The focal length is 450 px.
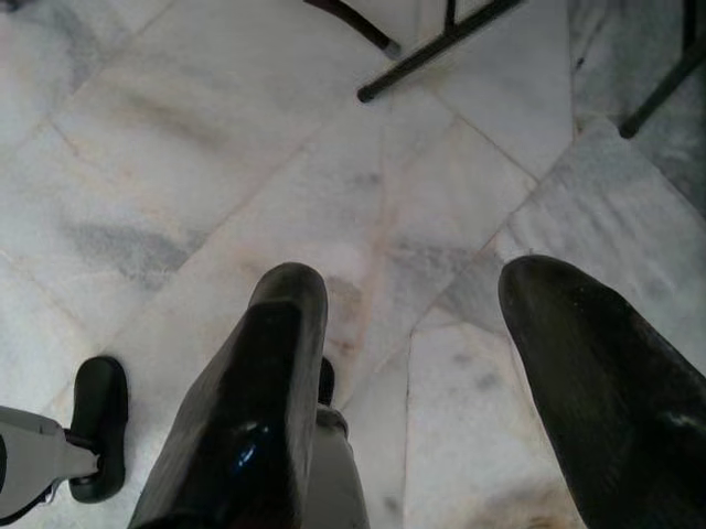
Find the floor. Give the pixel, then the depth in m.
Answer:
(222,165), 0.689 m

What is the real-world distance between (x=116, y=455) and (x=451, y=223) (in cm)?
58.1

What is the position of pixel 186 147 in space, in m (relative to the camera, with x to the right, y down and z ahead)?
(-0.260, -0.175, 0.692)

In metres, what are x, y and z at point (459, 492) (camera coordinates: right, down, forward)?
(0.150, 0.331, 0.633)

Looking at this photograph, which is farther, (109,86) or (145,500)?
(109,86)

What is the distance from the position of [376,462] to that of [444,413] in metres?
0.119

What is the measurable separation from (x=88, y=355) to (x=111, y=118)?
14.37 inches

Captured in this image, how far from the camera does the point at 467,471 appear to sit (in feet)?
2.091

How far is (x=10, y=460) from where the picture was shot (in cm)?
38.0

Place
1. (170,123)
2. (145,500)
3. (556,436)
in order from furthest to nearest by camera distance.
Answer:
(170,123), (556,436), (145,500)

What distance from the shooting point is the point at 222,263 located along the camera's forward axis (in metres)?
0.665

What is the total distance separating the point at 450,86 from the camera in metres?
0.719

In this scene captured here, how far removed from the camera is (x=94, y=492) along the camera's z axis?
586mm

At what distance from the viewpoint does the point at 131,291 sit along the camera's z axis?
2.150 feet

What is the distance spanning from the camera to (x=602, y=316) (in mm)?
71

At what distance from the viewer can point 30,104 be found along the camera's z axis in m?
0.699

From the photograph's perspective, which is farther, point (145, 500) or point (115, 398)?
point (115, 398)

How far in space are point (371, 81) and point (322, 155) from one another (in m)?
0.149
